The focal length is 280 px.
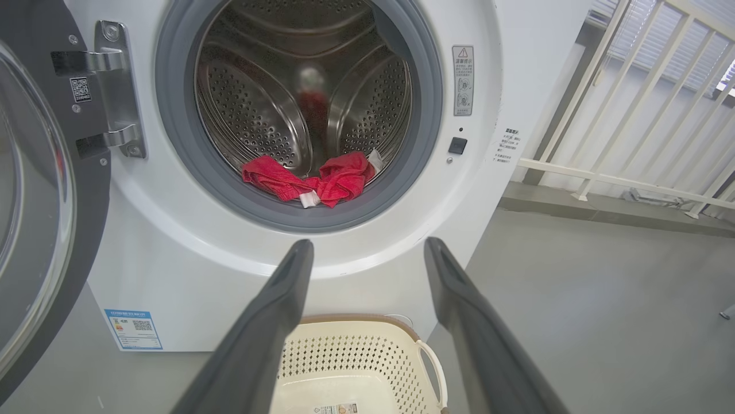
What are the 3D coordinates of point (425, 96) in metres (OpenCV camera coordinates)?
(0.072, -0.158, 0.356)

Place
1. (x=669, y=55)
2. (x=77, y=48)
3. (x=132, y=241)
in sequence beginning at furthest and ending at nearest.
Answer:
(x=669, y=55)
(x=132, y=241)
(x=77, y=48)

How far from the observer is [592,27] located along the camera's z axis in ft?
3.700

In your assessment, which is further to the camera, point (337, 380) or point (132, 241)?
point (337, 380)

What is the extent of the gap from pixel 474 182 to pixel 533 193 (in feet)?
4.209

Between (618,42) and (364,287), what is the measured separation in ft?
5.041

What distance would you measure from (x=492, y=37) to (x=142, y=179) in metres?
0.465

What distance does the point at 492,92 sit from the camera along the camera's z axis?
14.24 inches

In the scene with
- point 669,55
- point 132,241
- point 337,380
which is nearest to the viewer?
point 132,241

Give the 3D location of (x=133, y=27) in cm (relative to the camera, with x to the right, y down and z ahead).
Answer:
(-23.0, -18.8, 25.8)

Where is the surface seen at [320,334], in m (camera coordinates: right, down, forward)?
(-0.093, 0.221, 0.540)

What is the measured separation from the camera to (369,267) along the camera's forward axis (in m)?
0.484

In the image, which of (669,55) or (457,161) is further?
(669,55)

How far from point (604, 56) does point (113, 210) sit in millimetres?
1738

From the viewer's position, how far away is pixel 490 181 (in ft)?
1.375

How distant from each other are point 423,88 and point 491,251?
956mm

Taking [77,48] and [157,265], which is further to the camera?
[157,265]

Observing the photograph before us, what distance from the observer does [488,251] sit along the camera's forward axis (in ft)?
3.765

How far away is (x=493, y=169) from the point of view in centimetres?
41.0

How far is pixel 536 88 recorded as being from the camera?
34.8 cm

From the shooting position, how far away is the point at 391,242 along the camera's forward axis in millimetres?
481

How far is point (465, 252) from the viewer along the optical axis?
47.3 centimetres

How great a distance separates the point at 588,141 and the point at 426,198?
54.96 inches
